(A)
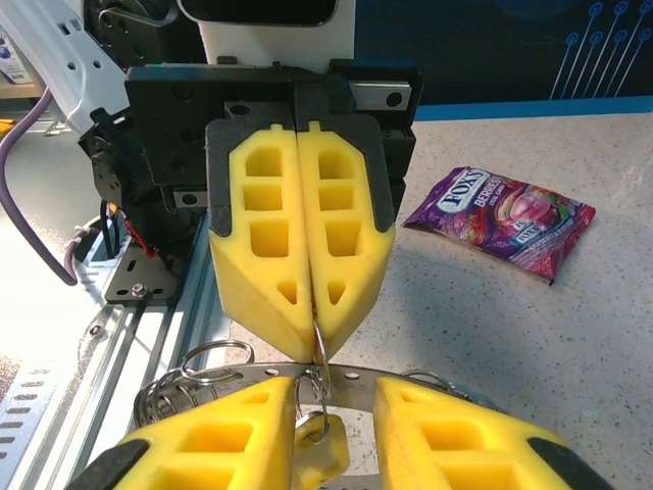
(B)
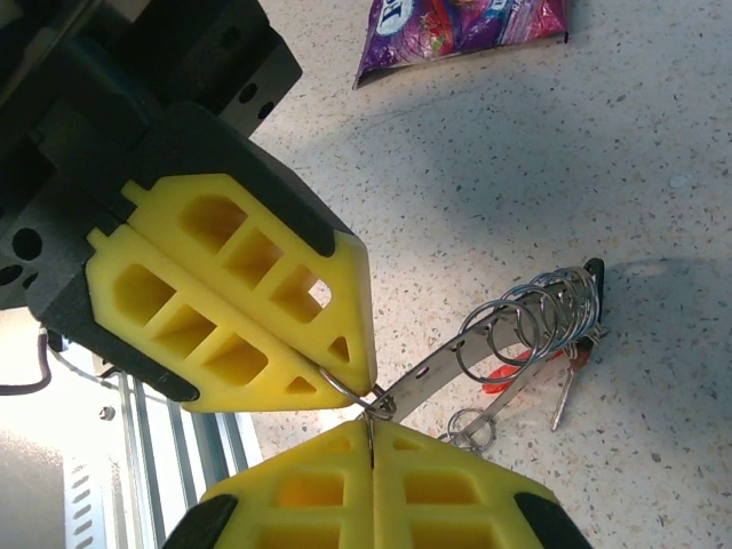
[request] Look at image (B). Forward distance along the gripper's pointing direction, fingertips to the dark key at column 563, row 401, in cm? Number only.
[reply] 9.9
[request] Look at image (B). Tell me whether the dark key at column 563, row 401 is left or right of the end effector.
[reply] right
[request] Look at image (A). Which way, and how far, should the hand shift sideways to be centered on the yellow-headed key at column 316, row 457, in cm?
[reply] left: 0.5
